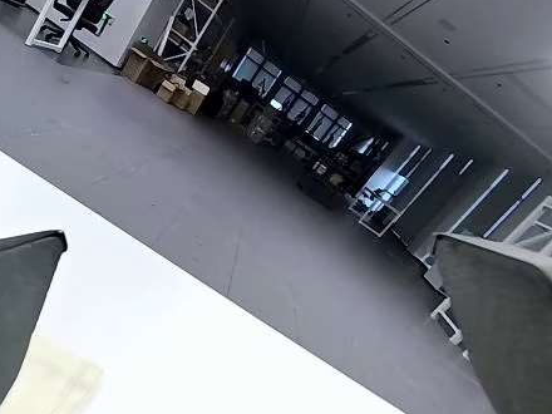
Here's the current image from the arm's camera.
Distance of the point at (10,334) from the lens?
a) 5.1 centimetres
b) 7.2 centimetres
b
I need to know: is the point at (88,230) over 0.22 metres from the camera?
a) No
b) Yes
b
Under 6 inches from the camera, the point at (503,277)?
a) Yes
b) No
a
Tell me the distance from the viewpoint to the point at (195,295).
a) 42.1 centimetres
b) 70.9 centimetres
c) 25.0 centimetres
a
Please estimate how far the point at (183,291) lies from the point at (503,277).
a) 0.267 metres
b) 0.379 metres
b
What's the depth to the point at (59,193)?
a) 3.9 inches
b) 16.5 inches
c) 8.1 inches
b
